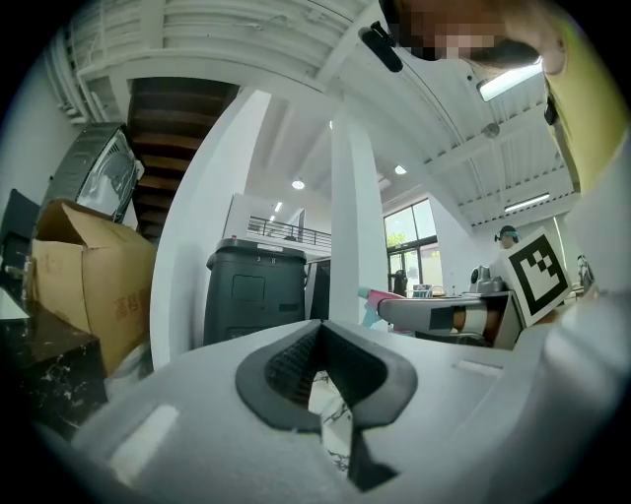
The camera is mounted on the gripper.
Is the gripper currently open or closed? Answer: The gripper is open, with a visible gap between its two dark fingers.
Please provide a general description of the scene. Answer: The photo shows a bright indoor space with white walls, a white beamed ceiling and large windows, seen through a wide-angle lens behind a dark two-fingered gripper. A cardboard box stands on the left near a staircase, and a large dark container with a lid stands near the centre. A person in a yellow top is partly visible at the upper right, and another person wearing a cap appears in the background.
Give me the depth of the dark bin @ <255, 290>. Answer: 69 cm
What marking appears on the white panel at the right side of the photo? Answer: The panel bears a black-and-white square pattern resembling a fiducial marker.
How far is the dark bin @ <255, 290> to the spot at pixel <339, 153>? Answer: 104 cm
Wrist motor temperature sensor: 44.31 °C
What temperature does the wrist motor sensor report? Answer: 44.31 °C
